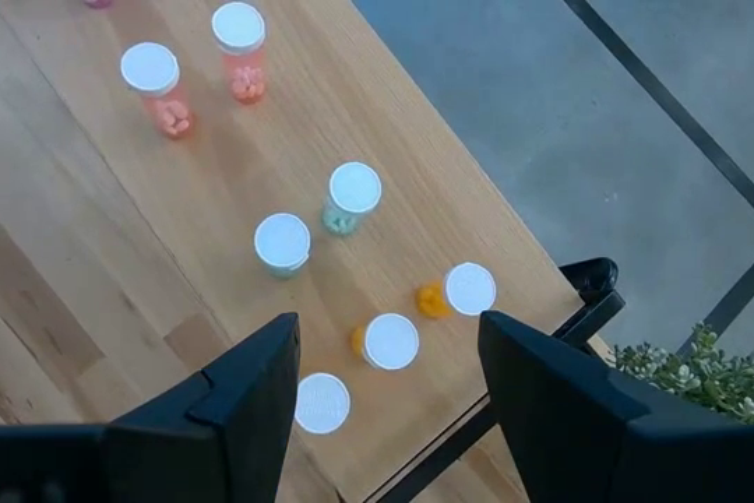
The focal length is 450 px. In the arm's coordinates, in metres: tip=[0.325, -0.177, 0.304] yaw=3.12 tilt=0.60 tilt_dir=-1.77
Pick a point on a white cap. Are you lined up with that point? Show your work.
White cap: pixel (324, 398)
Where the gripper would land if lowered vertically: (337, 346)
Gap right in the image ≈ -0.010 m
Gap up in the image ≈ -0.025 m
Image right, in the arm's axes = (cos(yaw), sin(yaw)) = (cos(3.12), sin(3.12)) = (-1.000, 0.022)
Image up, in the arm's axes = (-sin(yaw), cos(yaw)) = (-0.022, -1.000)
Move = gap right × image right + gap up × image up = -0.010 × (-1.000, 0.022) + (-0.025) × (-0.022, -1.000) = (0.011, 0.025) m
Target = tip + move = (0.325, -0.177) + (0.011, 0.025) = (0.336, -0.152) m
Length of the move = √(0.011² + 0.025²) = 0.027 m
Lined up (within 0.02 m)? 0.027 ≥ 0.02, so no
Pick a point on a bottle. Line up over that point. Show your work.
Bottle: pixel (151, 70)
Where the gripper would land if lowered vertically: (337, 346)
Gap right in the image ≈ -0.099 m
Gap up in the image ≈ 0.129 m
Image right, in the arm's axes = (cos(yaw), sin(yaw)) = (cos(3.12), sin(3.12)) = (-1.000, 0.022)
Image up, in the arm's axes = (-sin(yaw), cos(yaw)) = (-0.022, -1.000)
Move = gap right × image right + gap up × image up = -0.099 × (-1.000, 0.022) + 0.129 × (-0.022, -1.000) = (0.096, -0.131) m
Target = tip + move = (0.325, -0.177) + (0.096, -0.131) = (0.421, -0.308) m
Length of the move = √(0.096² + (-0.131)²) = 0.162 m
Lined up before moving (within 0.02 m)? 0.162 ≥ 0.02, so no
